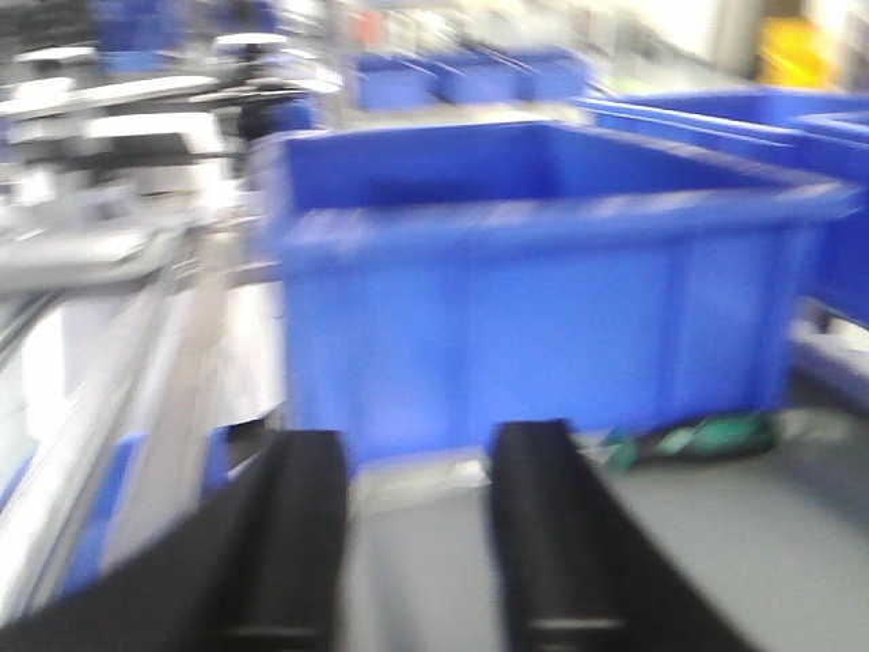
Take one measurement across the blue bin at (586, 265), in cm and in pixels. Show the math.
Actual size ≈ 31.3 cm
Edges: (286, 303), (811, 237)
Size in the image = √((811 - 286)² + (303 - 237)²) = 529 px
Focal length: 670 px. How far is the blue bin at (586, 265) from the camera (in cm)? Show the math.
Distance = focal length · actual size / size in the image = 670 · 31.3 / 529 = 39.6 cm
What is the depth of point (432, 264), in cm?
36.0
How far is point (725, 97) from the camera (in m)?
1.070
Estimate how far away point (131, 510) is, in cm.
35.8
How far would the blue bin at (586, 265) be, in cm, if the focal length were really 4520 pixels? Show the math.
Distance = focal length · actual size / size in the image = 4520 · 31.3 / 529 = 267.4 cm
